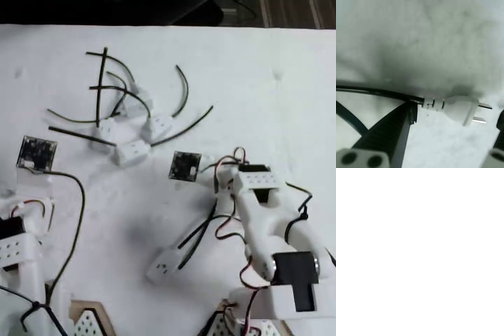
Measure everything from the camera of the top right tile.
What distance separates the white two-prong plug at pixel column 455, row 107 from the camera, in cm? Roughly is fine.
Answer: Estimated at 12 centimetres.
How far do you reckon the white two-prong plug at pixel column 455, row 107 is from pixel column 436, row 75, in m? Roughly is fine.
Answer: 0.03 metres or so.
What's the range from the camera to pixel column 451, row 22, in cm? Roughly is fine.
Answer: Somewhere near 10 centimetres.
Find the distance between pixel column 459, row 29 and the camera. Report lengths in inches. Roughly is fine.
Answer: Roughly 4 inches from the viewpoint.
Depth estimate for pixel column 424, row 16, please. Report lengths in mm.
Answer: About 95 millimetres.
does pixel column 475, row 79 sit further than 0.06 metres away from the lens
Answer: Yes
